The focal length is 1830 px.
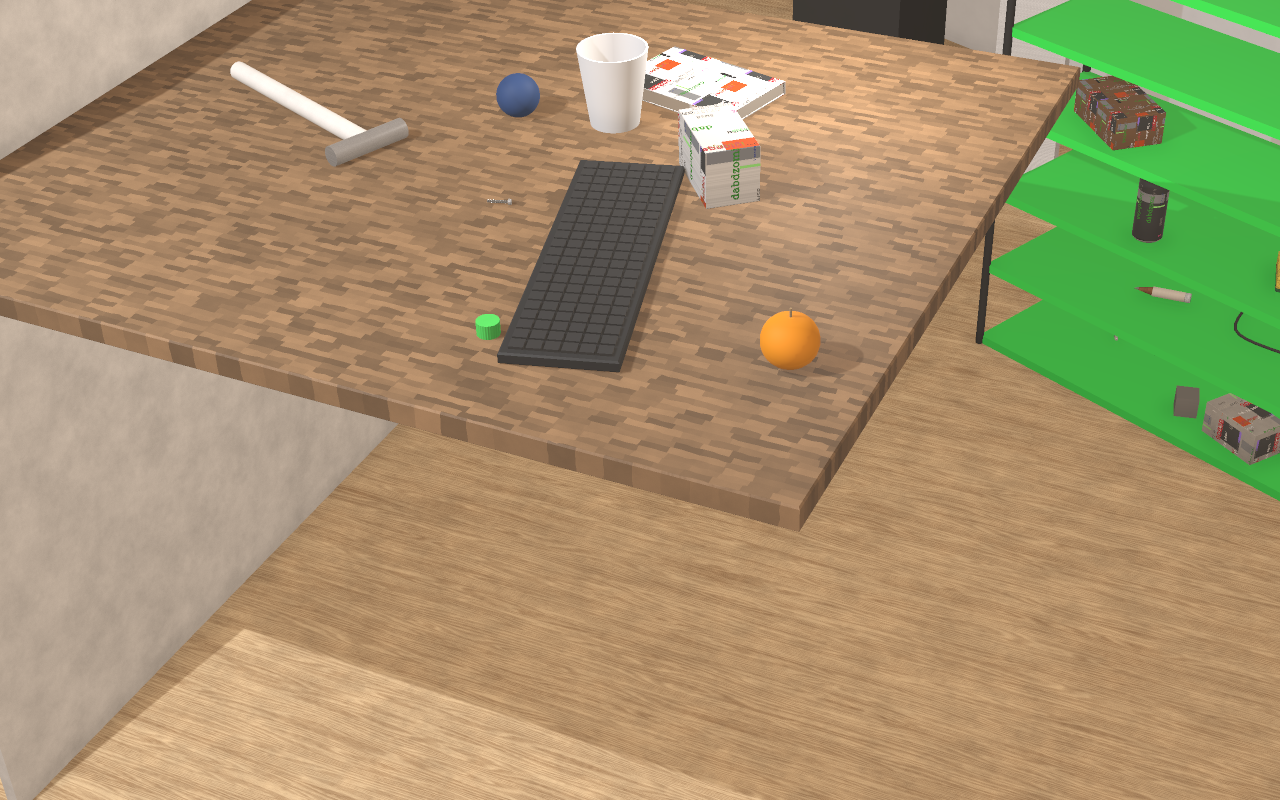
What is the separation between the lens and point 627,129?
7.696ft

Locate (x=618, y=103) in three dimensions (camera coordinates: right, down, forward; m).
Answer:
(-0.027, -0.374, 2.314)

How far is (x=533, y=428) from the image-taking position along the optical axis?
1824 mm

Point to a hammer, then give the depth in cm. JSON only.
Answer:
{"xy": [324, 118], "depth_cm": 235.4}

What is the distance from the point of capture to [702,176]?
216.6 centimetres

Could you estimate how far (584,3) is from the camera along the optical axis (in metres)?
2.687

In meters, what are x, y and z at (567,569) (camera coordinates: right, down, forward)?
(-0.122, 0.285, 3.083)

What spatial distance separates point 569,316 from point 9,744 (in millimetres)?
1201

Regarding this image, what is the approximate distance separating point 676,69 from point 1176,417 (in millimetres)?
1387

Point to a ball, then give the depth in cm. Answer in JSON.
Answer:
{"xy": [518, 95], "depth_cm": 235.0}

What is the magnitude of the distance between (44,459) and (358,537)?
72.9 cm

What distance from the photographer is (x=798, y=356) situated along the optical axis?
6.117 feet

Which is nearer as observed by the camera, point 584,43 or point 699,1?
point 584,43

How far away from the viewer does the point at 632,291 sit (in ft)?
6.555

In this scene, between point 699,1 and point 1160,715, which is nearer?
point 1160,715

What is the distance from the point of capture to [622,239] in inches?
82.29

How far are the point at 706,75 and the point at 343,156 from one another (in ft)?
1.635

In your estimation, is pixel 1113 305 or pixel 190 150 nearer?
pixel 190 150

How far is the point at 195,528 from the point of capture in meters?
2.913
